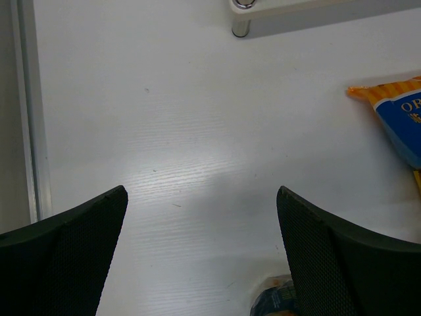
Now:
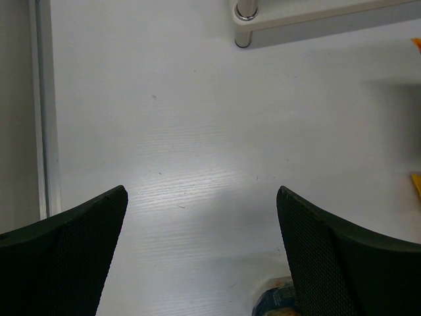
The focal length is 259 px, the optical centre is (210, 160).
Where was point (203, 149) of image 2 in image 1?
[199, 145]
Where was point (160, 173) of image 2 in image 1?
[154, 170]
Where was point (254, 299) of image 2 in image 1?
[252, 297]
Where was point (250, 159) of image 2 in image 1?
[248, 155]
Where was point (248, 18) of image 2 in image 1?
[246, 6]
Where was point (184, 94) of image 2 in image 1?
[179, 87]
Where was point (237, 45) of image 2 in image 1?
[234, 34]
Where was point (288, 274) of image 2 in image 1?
[287, 273]
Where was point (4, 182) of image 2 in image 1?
out of view
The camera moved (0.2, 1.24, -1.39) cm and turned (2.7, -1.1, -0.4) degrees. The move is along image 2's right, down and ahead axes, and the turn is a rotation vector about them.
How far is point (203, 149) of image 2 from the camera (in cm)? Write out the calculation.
Match in image 1: (199, 145)
Lens distortion: small
Corrected for the turn = (199, 145) rotated by (-2.7, 1.1, 0.4) degrees = (204, 157)
Disparity in y = 157 − 149 = 8 px, too small to triangulate
Estimated depth ≈ 37.8 cm
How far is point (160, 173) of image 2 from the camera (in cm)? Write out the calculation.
Match in image 1: (154, 170)
Lens distortion: small
Corrected for the turn = (154, 170) rotated by (-2.7, 1.1, 0.4) degrees = (159, 182)
Disparity in y = 182 − 173 = 9 px, too small to triangulate
Estimated depth ≈ 37.6 cm
